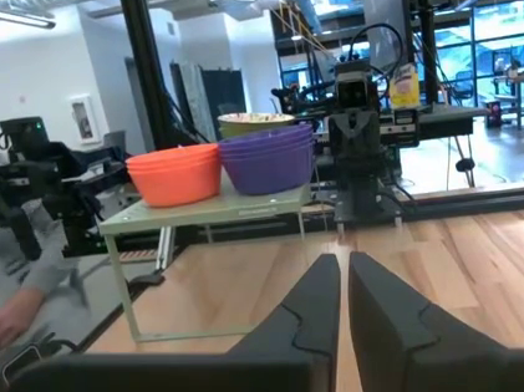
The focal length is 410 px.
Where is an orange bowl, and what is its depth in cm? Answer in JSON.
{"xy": [177, 186], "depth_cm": 48.7}
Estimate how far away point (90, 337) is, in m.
0.519
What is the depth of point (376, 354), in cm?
7.6
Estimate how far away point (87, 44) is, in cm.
447.0
